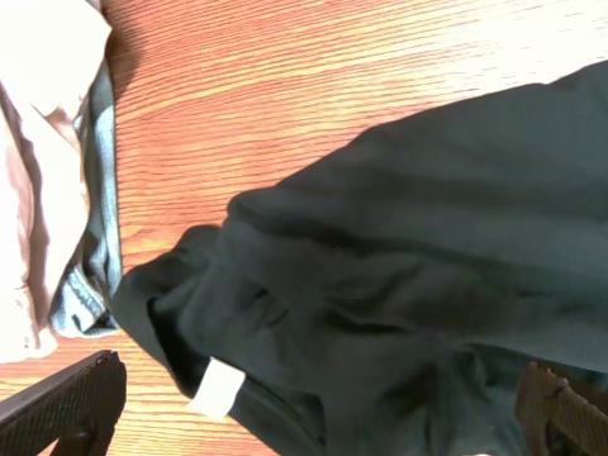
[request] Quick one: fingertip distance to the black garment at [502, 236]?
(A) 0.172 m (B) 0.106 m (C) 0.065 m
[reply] (A)
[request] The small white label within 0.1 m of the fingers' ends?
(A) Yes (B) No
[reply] (B)
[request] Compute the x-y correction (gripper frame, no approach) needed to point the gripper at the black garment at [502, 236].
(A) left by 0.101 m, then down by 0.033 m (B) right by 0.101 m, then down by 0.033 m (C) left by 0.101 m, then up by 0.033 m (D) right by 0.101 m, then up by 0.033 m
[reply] (B)
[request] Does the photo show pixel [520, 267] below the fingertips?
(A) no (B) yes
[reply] (A)
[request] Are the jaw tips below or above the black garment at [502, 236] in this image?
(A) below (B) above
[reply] (A)
